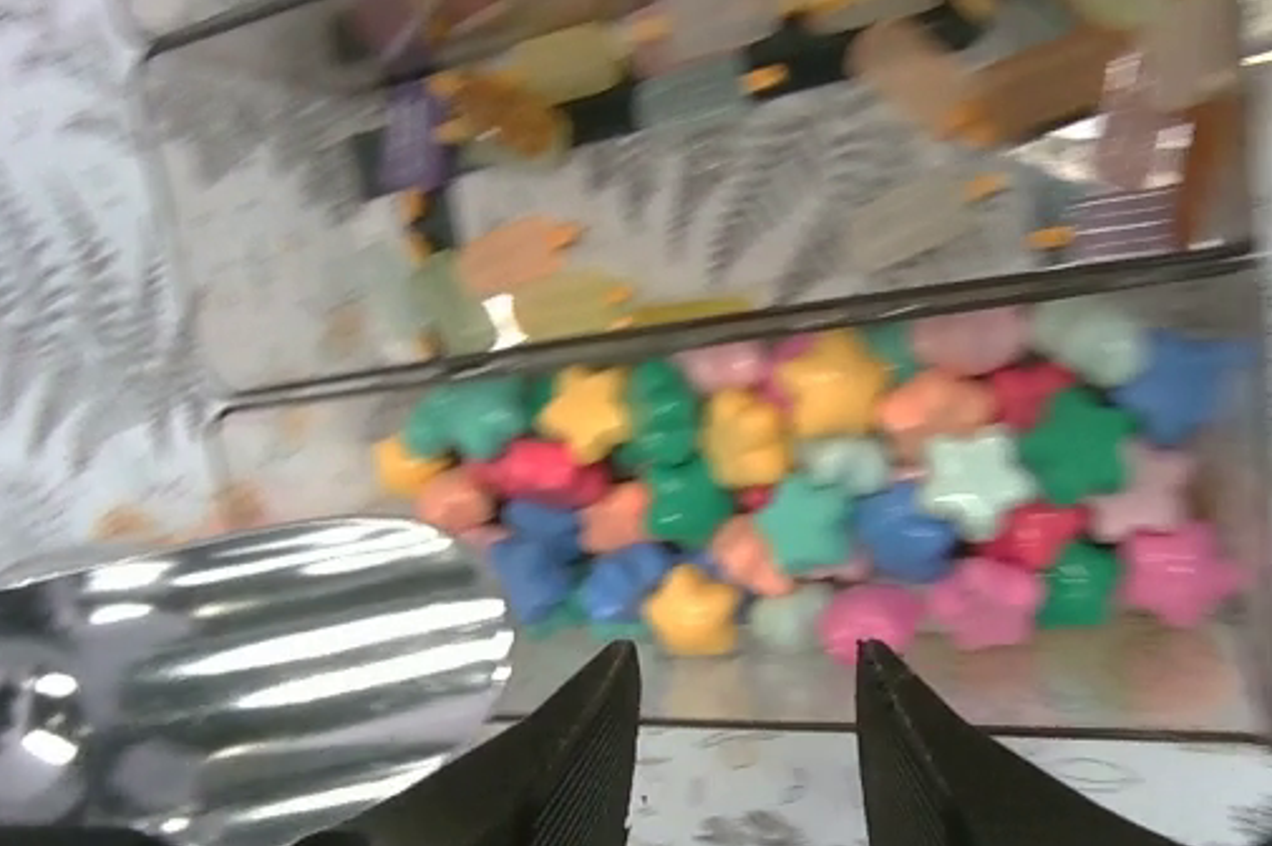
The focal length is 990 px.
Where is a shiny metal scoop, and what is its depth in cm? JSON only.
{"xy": [308, 681], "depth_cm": 19.7}
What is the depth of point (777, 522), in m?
0.221
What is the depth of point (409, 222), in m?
0.273
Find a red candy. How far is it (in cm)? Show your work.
Position in the image: (1023, 386)
Edge pixels: (998, 416), (1048, 362)
Apparent size = sqrt((1048 - 998)^2 + (416 - 362)^2) = 74 px
True size ≈ 1.5 cm
Distance from the camera = focal length * true size / apparent size = 990 * 1.5 / 74 = 20.1 cm
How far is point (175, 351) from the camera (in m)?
0.316
